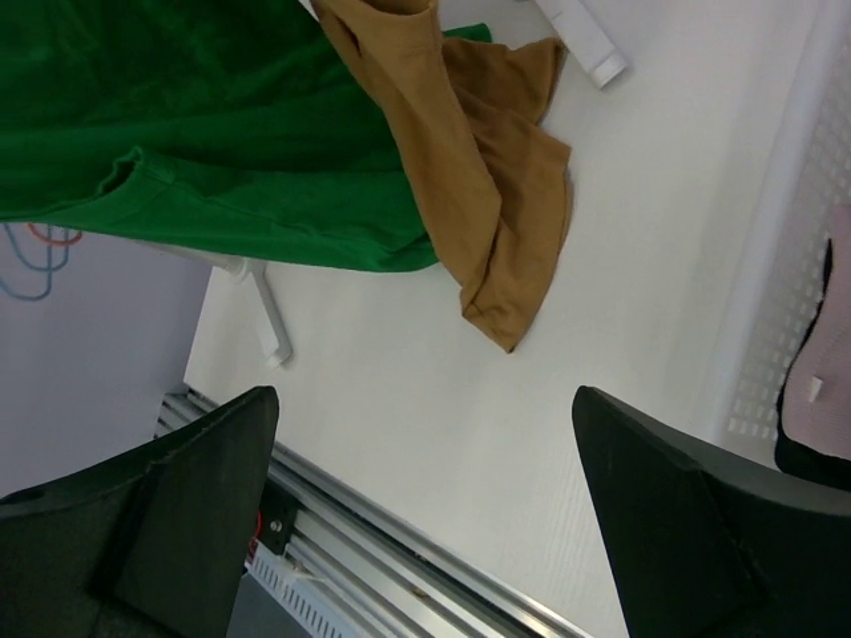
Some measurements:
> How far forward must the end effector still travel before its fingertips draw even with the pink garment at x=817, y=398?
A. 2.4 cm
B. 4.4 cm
B
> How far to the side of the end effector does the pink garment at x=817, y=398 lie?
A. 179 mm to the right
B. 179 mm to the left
A
